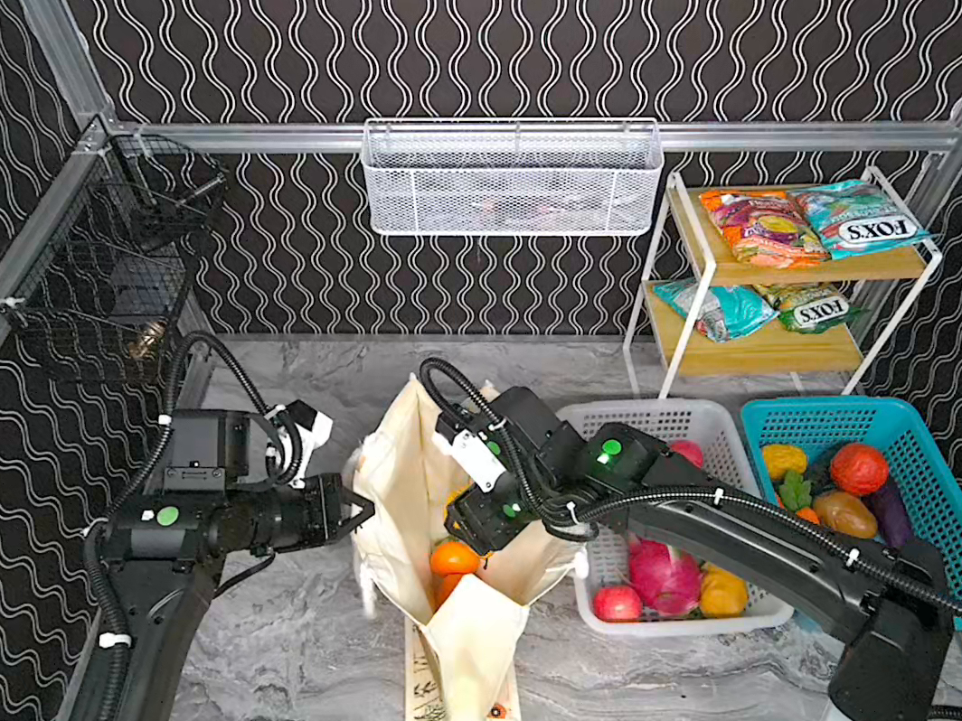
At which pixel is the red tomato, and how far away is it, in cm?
(859, 468), 95.6 cm
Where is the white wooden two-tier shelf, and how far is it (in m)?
(700, 238), 0.848 m
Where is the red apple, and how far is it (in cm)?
(613, 603), 85.5 cm
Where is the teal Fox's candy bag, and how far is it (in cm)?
(850, 219), 84.2 cm
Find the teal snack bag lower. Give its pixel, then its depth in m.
(729, 312), 1.007 m
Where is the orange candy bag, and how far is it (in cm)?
(772, 229), 83.1 cm
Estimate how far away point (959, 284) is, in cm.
96.3
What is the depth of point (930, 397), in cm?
102.7
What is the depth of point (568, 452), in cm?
60.1
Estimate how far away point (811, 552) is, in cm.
47.6
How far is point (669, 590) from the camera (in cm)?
84.8
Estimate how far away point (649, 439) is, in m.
0.559
